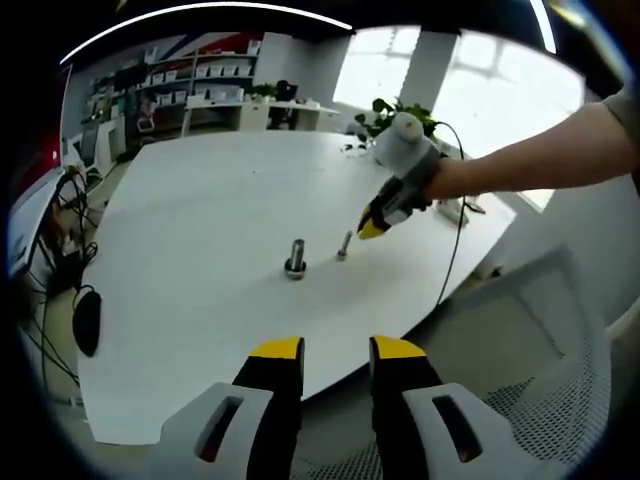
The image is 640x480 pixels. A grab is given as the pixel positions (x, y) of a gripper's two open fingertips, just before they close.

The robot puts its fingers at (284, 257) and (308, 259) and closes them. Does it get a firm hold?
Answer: Yes

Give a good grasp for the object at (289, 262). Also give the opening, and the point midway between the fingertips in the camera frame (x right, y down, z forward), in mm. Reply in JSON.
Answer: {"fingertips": [[281, 255], [311, 260]], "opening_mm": 49, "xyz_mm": [-57, 21, 326]}

